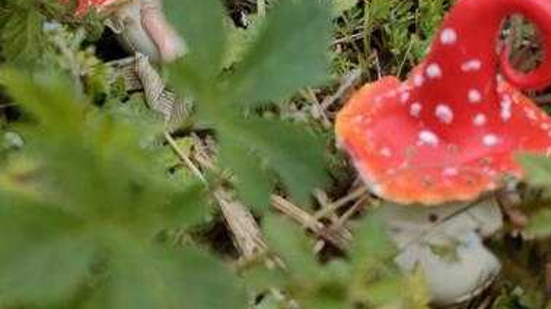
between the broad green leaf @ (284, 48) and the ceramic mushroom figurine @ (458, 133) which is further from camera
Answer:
The ceramic mushroom figurine
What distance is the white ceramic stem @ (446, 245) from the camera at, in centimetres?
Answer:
45.3cm
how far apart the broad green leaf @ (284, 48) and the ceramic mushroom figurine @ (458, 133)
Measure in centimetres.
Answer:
8.2cm
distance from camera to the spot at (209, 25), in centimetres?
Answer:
39.3cm
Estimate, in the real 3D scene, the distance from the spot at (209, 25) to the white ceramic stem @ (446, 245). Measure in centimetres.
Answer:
10.8cm
